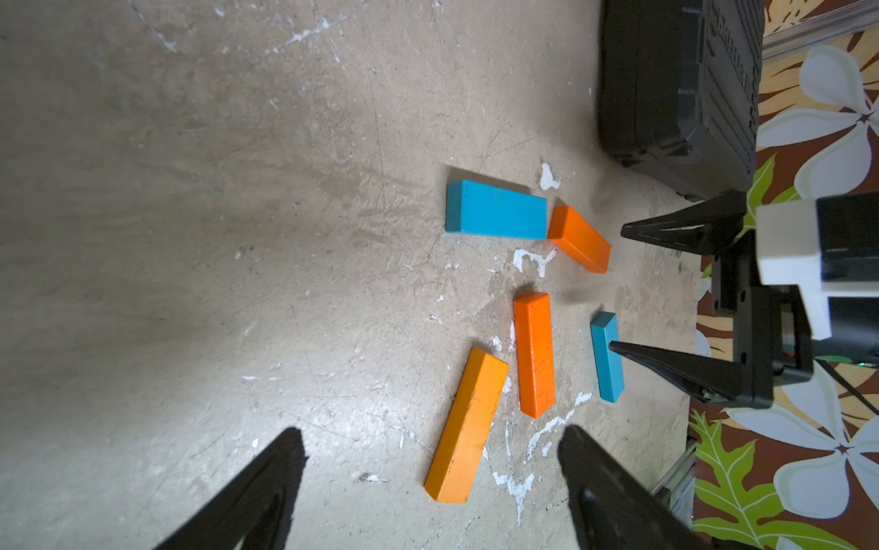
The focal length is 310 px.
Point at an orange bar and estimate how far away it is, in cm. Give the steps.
Position in the image: (532, 314)
Edges: (531, 293), (539, 416)
Apparent size = sqrt((539 - 531)^2 + (416 - 293)^2) = 123 px
Physical size ≈ 9.2 cm
Distance = focal length * physical size / apparent size = 310 * 9.2 / 123 = 23.2 cm
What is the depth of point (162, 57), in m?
0.109
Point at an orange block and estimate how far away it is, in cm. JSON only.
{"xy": [456, 459], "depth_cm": 19.0}
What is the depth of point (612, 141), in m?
0.299
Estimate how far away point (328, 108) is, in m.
0.146
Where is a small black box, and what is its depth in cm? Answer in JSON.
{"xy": [682, 50], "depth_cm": 25.1}
